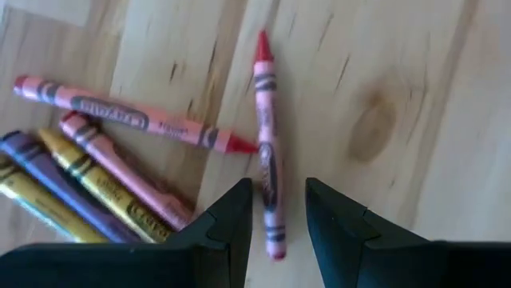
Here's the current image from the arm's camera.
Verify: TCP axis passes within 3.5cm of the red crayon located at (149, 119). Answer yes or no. No
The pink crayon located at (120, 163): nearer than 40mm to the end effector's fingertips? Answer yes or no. No
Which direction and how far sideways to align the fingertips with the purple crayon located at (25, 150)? Left: 0.099m
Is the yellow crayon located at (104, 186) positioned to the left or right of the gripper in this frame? Left
